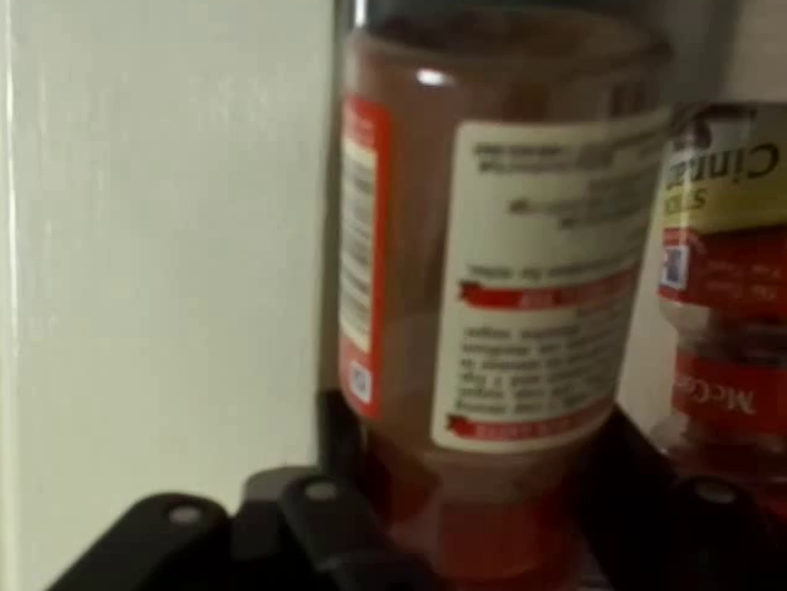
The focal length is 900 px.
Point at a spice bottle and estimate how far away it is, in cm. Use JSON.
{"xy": [501, 115], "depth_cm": 11.5}
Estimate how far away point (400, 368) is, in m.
0.14
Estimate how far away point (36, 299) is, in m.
0.24
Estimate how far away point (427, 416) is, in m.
0.14
